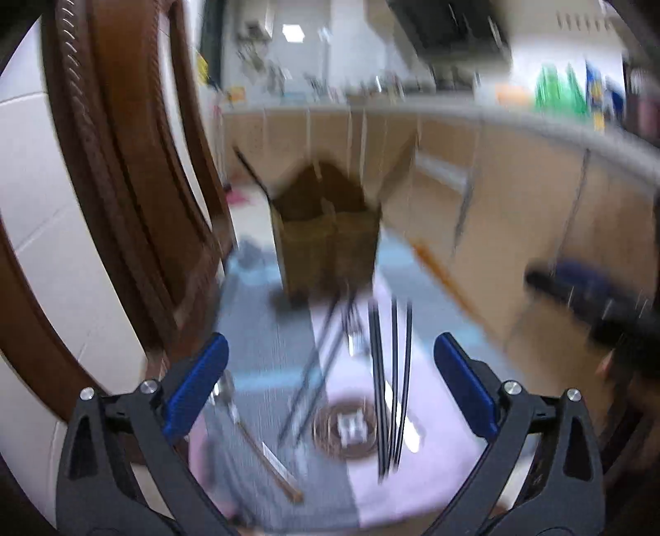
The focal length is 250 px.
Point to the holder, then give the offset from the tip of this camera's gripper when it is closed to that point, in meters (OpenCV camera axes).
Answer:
(330,243), offset (0.000, -0.058, 0.196)

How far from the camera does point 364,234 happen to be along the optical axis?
0.34 metres

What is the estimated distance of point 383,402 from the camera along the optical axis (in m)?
0.23

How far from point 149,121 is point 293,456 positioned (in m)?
0.37

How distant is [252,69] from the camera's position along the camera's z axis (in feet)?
6.35

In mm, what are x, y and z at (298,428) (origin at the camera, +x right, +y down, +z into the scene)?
(-33, 168, 214)

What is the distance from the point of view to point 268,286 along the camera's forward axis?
402 millimetres

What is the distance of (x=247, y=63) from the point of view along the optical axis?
1.88 metres

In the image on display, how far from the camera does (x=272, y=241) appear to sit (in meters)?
1.40

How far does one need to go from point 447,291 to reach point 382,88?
2.02 m

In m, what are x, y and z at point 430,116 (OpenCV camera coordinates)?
(0.422, -0.617, 0.888)

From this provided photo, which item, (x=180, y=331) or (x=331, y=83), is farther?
(x=331, y=83)

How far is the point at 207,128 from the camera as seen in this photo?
1.45m

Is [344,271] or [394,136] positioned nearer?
[344,271]

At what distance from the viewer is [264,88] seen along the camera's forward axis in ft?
6.81

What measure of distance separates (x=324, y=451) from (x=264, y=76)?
9.244 feet

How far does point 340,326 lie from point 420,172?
937 millimetres

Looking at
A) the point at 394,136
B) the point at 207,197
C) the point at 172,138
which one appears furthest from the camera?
the point at 394,136

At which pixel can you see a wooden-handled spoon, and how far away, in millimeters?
(269, 467), 173 millimeters
